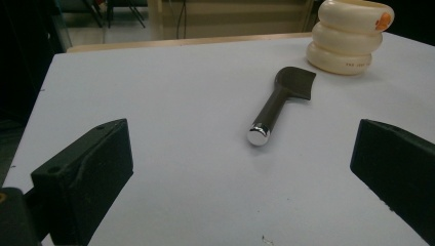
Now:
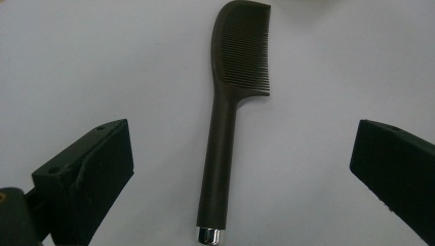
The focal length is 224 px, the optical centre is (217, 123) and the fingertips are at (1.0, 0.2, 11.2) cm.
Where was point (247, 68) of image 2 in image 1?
[297, 85]
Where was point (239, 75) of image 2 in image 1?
[291, 87]
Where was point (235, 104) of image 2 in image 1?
[285, 98]
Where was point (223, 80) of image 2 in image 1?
[281, 85]
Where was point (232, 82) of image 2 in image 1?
[286, 87]
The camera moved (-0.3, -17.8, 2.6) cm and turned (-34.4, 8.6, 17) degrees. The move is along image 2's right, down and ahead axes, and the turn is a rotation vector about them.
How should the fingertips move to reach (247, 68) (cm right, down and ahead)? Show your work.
In image 1: (297, 85)
Lens distortion: small
Corrected for the turn = (297, 85) rotated by (34.4, -8.6, -17) degrees = (240, -114)
Disparity in y = -114 - 68 = -182 px
Pixels from centre = -114 - 123 = -237 px
Depth = (focal length * move down - pixels from centre * move ahead) / disparity = (224 * (-17.8) - (-237) * 2.6) / (-182) = (-3987.2 - (-616.2)) / (-182) = -3371 / (-182) = 18.5 cm
Right of the camera = (x - centre x) * depth / focal length = (247 - 217) * 18.5 / 224 = 2.5 cm
Down from the camera = (y - centre y) * depth / focal length = (68 - 123) * 18.5 / 224 = -4.5 cm
From the fingertips = (right, down, depth) - fingertips = (2.5, -4.5, 18.5) - (1.0, 0.2, 11.2) = (1.5, -4.7, 7.3) cm
Between the fingers? no
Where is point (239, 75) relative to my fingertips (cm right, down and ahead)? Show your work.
In image 1: (291, 87)
Lens distortion: small
Corrected for the turn = (291, 87) rotated by (34.4, -8.6, -17) degrees = (233, -108)
Disparity in y = -108 - 75 = -183 px
Pixels from centre = -108 - 123 = -231 px
Depth = (focal length * move down - pixels from centre * move ahead) / disparity = (224 * (-17.8) - (-231) * 2.6) / (-183) = (-3987.2 - (-600.6)) / (-183) = -3386.6 / (-183) = 18.5 cm
Right of the camera = (x - centre x) * depth / focal length = (239 - 217) * 18.5 / 224 = 1.8 cm
Down from the camera = (y - centre y) * depth / focal length = (75 - 123) * 18.5 / 224 = -4.0 cm
From the fingertips = (right, down, depth) - fingertips = (1.8, -4.0, 18.5) - (1.0, 0.2, 11.2) = (0.8, -4.2, 7.3) cm
Between the fingers? no
